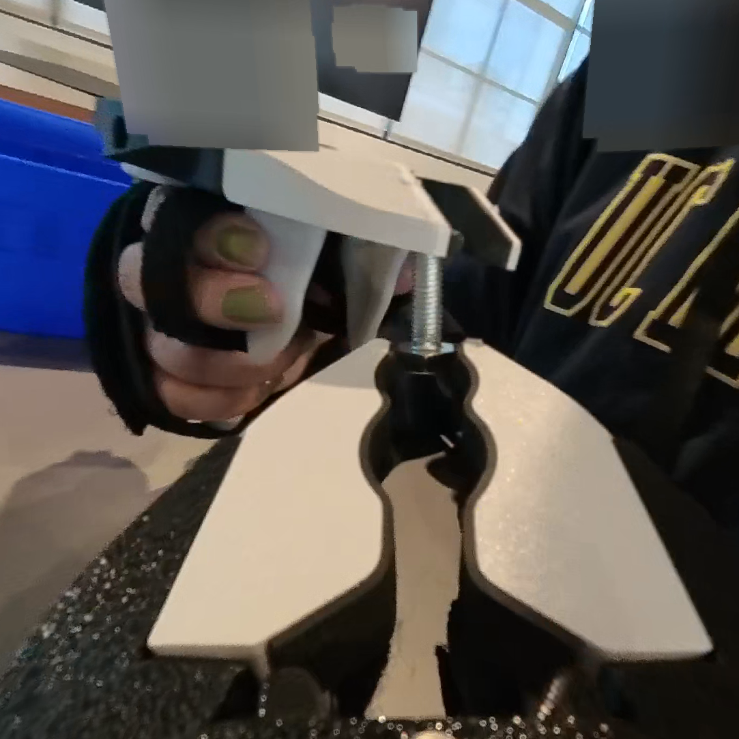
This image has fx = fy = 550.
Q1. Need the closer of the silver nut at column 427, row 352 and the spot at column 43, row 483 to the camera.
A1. The silver nut at column 427, row 352.

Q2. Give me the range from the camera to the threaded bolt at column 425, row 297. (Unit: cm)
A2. 12.9 centimeters.

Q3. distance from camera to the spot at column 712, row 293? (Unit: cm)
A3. 20.4 centimeters.

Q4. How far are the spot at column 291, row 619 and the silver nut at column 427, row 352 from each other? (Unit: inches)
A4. 2.9 inches.

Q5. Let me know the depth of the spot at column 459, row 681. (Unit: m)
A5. 0.205 meters.

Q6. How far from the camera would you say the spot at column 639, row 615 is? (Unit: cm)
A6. 6.3 centimeters.

